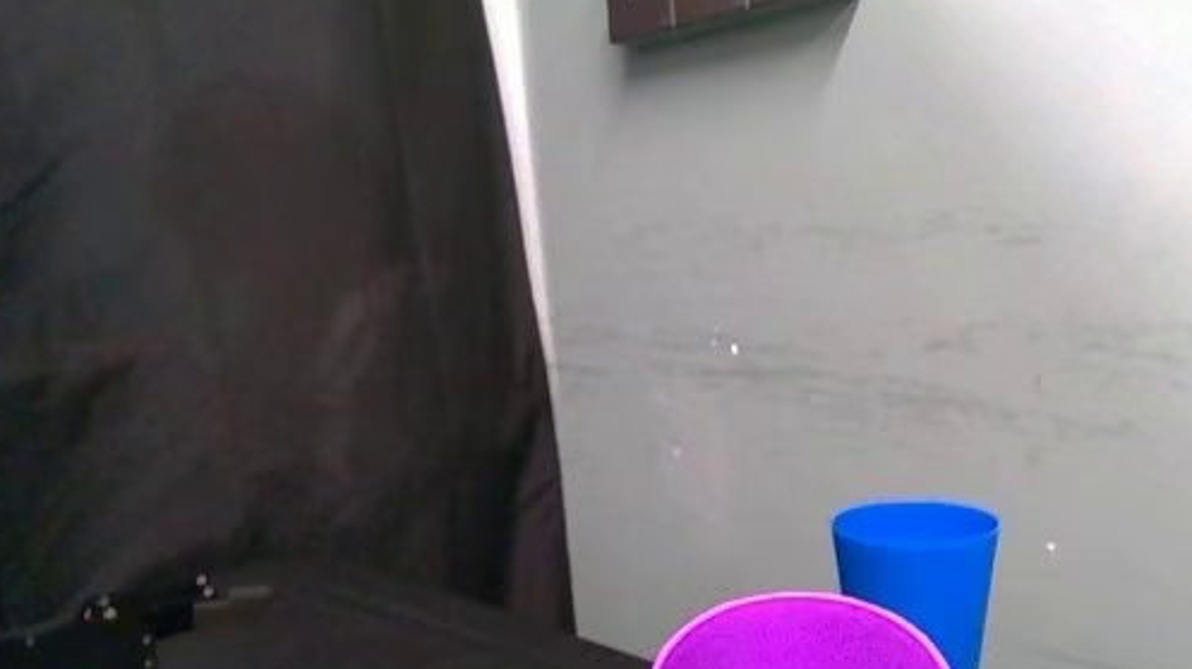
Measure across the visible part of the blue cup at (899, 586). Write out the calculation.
Physical size ≈ 5.4 cm
Opposite edges: (839, 578), (988, 600)
Size in the image = √((988 - 839)² + (600 - 578)²) = 151 px
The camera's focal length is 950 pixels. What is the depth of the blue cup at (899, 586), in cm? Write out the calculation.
Distance from the camera = focal length · physical size / size in the image = 950 · 5.4 / 151 = 34.0 cm
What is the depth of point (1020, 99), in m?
0.696
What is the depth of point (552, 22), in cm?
101.2
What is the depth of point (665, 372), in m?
0.997
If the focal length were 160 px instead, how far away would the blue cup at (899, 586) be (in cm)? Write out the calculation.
Distance from the camera = focal length · physical size / size in the image = 160 · 5.4 / 151 = 5.7 cm
